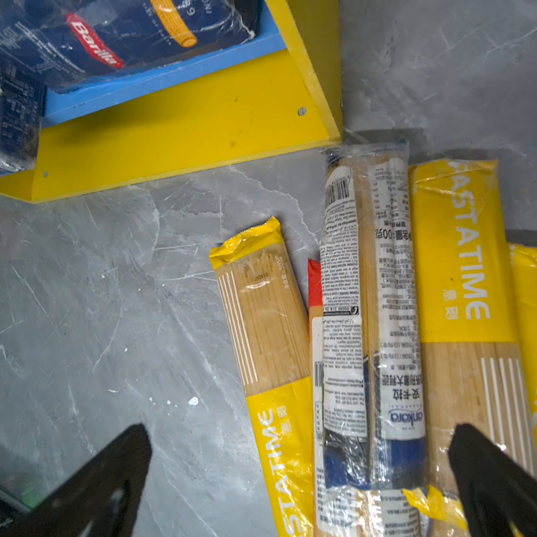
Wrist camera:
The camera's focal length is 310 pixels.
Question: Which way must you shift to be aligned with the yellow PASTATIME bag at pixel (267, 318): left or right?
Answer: Left

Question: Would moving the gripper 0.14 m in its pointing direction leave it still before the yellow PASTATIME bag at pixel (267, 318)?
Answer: Yes

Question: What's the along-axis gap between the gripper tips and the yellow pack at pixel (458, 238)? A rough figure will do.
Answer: 16 cm

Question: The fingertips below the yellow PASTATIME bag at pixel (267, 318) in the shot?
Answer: Yes

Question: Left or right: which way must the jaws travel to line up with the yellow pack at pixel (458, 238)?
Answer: Right

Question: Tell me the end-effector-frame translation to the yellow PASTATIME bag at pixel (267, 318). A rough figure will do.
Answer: Left 3 cm, down 10 cm, forward 19 cm

